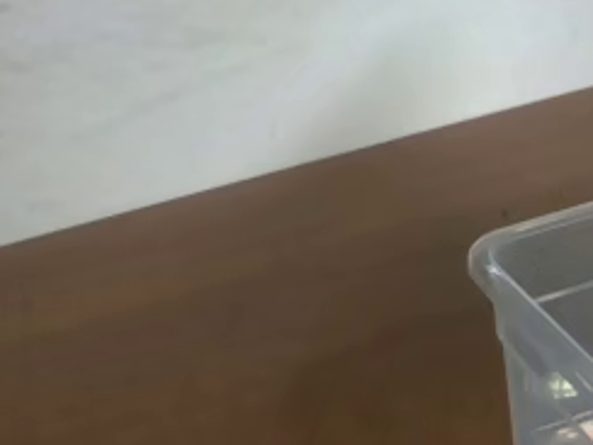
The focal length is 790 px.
### Can you estimate how far the spot at pixel (416, 409) is from the spot at pixel (100, 18) in cm? Number only.
36.1

### Can you estimate how far the spot at pixel (32, 137) is from the spot at pixel (531, 431) in cm? Number only.
42.2

### Can you estimate how far the spot at pixel (300, 42) is from the spot at pixel (232, 382) in cm? Number only.
29.9

### please estimate depth for the spot at pixel (100, 18)
Measure in cm. Number only.
56.2

### Depth of the spot at pixel (32, 137) from the viewer in cm? Number only.
58.1

### At what distance from the camera does the spot at pixel (232, 382) appear in cm? Number only.
40.4

### For this photo, is the spot at pixel (416, 409) or the spot at pixel (531, 431) closer to the camera?
spot at pixel (531, 431)

